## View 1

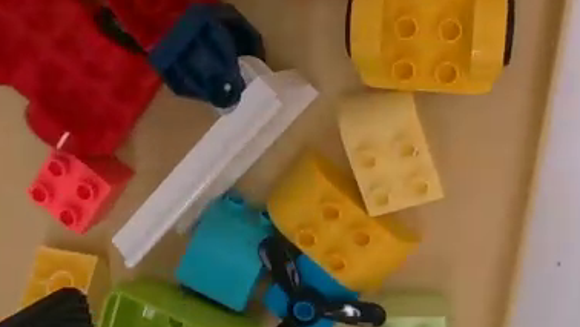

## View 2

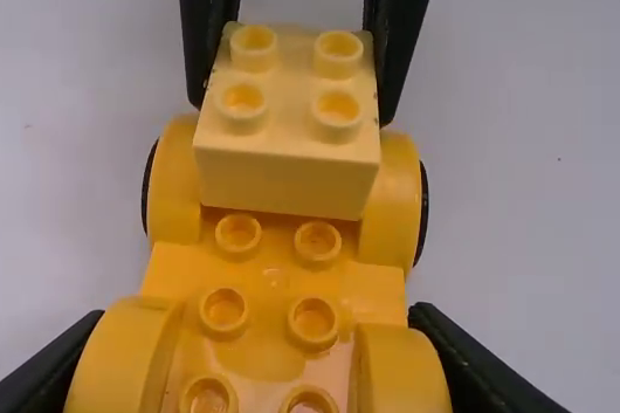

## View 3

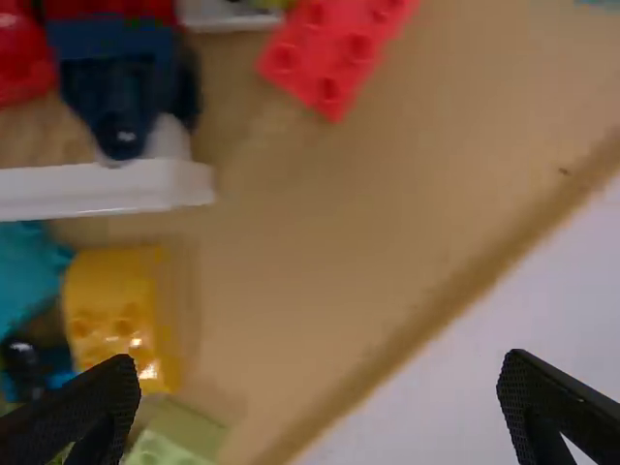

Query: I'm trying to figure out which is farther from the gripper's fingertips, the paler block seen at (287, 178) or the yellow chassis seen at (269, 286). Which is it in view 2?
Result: the paler block
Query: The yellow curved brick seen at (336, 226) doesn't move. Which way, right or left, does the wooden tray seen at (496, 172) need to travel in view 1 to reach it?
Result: left
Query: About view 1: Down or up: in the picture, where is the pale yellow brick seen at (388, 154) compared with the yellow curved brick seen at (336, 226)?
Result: up
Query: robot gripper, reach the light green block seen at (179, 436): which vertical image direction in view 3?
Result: down
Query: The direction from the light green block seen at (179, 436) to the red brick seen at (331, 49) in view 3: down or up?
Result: up
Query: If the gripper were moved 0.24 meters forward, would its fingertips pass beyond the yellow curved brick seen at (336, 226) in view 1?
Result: yep
